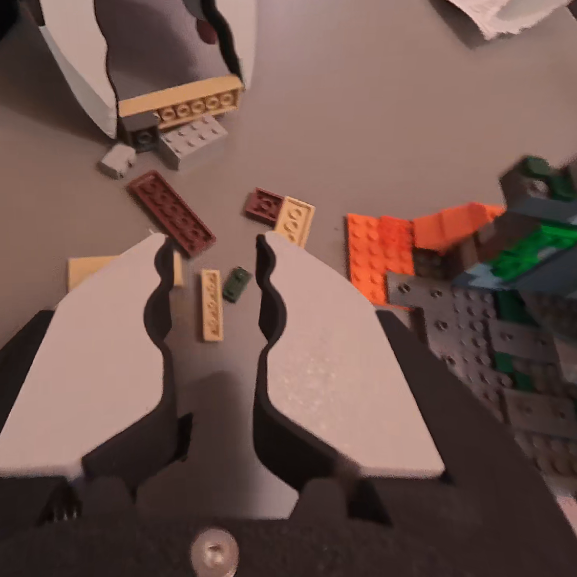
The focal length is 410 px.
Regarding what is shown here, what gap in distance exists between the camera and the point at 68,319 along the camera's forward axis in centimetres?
8.4

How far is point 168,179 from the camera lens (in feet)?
0.650

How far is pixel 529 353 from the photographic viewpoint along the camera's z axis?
0.703 feet

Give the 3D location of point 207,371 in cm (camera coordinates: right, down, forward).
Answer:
(-3.6, 3.4, 16.9)

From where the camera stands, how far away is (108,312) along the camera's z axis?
0.288 ft

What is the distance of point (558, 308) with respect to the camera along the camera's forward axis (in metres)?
0.225

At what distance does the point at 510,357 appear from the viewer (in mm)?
211

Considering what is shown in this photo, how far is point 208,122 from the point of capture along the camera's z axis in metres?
0.206

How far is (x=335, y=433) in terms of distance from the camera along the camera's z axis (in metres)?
0.072

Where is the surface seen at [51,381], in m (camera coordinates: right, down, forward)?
(-0.044, 0.017, 0.070)

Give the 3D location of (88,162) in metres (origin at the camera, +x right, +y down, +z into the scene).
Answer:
(-0.101, -0.063, 0.187)

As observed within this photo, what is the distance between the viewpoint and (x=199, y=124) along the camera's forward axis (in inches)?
8.01
